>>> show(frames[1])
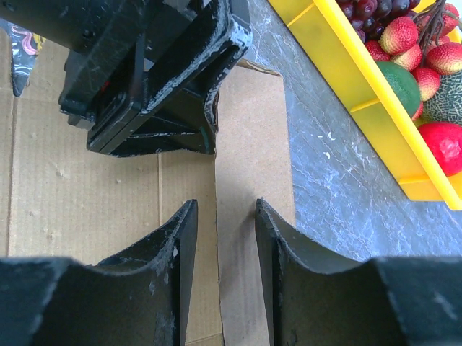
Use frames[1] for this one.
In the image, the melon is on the right.
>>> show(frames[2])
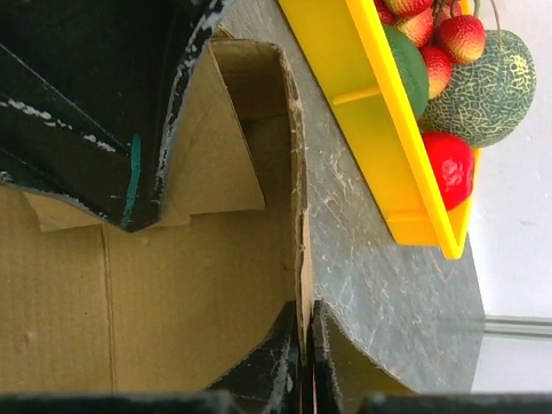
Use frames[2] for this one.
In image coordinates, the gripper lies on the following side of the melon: left.
